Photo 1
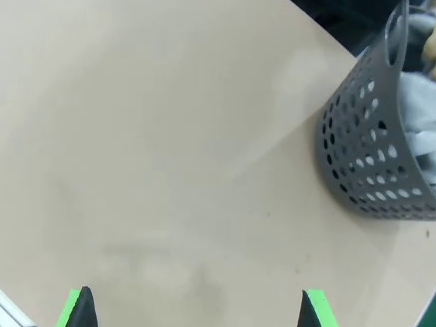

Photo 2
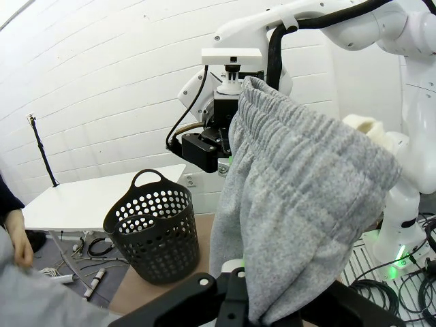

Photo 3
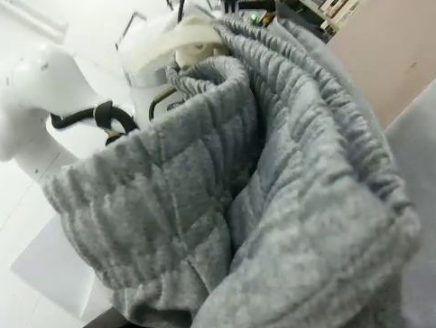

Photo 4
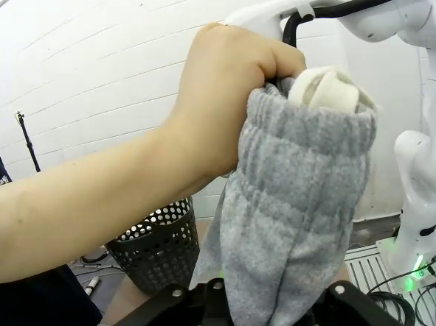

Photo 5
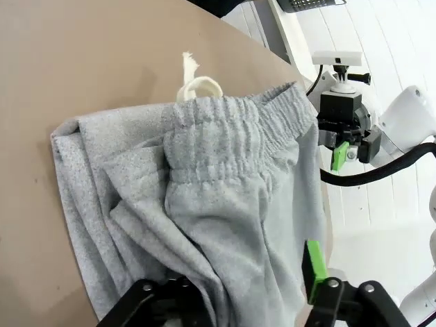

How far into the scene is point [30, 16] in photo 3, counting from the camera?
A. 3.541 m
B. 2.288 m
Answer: A
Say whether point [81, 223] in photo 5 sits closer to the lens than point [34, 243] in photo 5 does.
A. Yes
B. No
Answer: B
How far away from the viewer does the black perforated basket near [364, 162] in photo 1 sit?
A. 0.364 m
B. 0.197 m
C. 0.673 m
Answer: A
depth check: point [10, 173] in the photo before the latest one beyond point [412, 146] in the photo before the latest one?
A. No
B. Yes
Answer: B
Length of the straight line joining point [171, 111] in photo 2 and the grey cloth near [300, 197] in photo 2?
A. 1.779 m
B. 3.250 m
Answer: A
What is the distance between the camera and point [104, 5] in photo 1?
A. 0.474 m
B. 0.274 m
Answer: A
